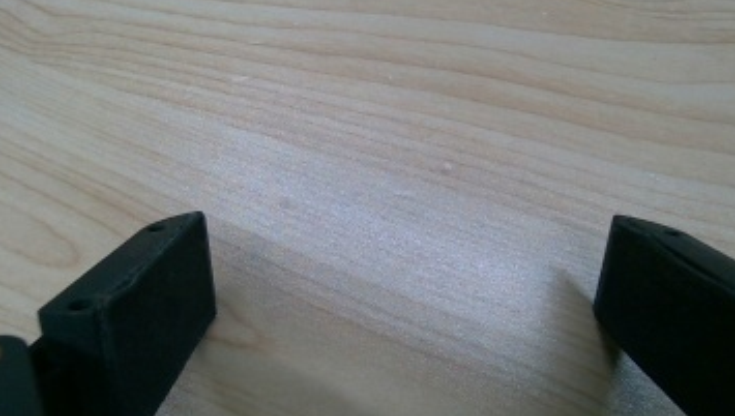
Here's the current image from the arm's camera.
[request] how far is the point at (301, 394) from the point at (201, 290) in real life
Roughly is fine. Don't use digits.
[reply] one inch
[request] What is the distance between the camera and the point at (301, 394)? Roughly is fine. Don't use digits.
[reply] four inches
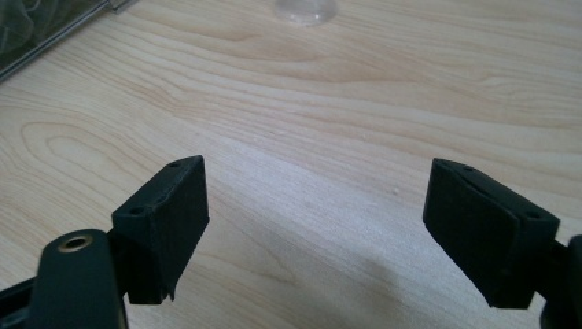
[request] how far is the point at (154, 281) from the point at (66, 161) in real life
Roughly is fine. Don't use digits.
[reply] five inches
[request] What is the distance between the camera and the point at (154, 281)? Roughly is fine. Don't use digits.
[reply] three inches
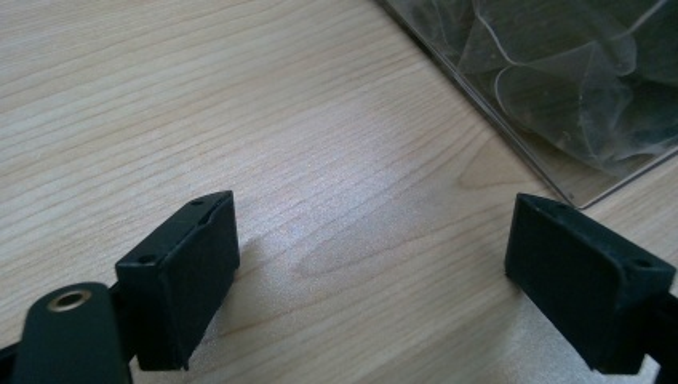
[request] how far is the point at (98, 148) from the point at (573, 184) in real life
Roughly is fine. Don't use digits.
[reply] eight inches
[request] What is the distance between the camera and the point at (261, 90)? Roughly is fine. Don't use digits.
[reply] six inches
